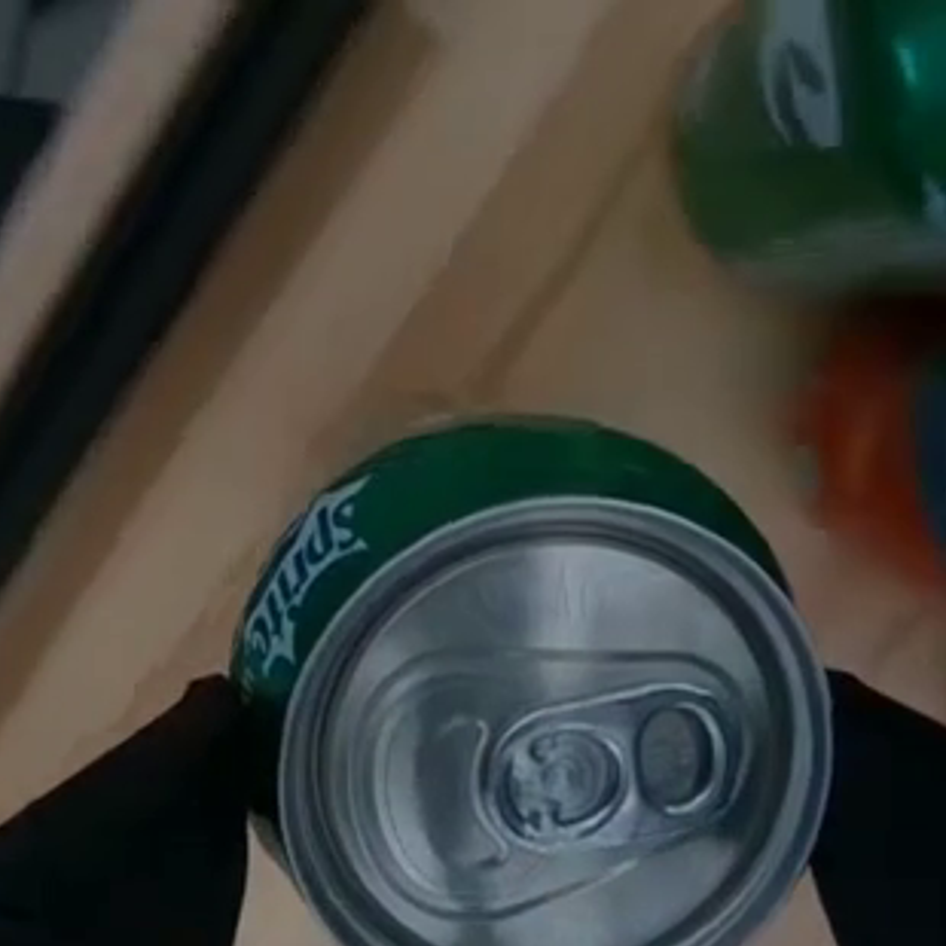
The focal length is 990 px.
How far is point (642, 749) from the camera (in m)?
0.09
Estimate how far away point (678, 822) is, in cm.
9.5
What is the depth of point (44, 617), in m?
0.24
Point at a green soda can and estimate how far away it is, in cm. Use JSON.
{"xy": [529, 672], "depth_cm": 9.4}
